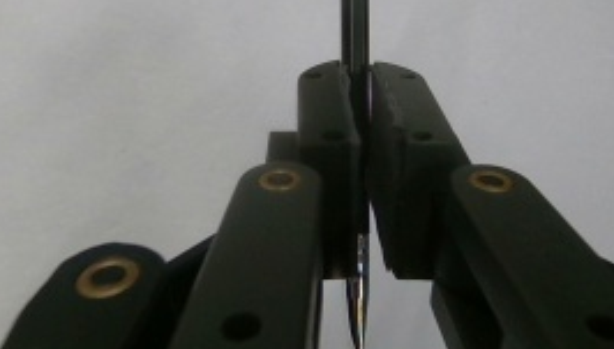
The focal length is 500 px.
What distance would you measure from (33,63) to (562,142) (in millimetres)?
203

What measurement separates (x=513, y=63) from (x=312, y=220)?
0.158 meters

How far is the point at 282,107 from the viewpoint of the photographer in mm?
189

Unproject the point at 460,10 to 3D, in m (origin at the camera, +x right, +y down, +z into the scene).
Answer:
(0.065, -0.069, 0.205)

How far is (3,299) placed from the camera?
16.4cm

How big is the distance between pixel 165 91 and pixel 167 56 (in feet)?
0.049

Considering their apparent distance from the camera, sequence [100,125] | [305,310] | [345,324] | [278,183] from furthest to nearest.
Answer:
[100,125] → [345,324] → [278,183] → [305,310]

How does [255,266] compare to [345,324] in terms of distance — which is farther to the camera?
[345,324]

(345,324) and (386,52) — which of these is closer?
(345,324)

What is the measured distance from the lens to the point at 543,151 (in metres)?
0.185

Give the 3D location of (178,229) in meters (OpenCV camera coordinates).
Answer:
(-0.043, 0.019, 0.173)

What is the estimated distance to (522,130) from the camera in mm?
188

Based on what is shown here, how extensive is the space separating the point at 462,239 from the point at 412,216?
0.015 meters

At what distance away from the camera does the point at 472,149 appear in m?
0.185

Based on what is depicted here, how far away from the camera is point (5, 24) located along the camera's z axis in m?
0.197

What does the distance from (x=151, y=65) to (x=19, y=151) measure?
0.055 m

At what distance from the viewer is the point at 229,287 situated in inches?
2.38

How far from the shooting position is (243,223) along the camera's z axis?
72 millimetres

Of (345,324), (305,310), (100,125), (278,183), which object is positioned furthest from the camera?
(100,125)

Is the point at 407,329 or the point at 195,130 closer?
the point at 407,329

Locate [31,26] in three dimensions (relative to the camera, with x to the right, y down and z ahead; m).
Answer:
(-0.108, -0.058, 0.197)

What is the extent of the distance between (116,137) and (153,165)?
0.058 ft

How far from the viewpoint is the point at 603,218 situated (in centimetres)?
17.8
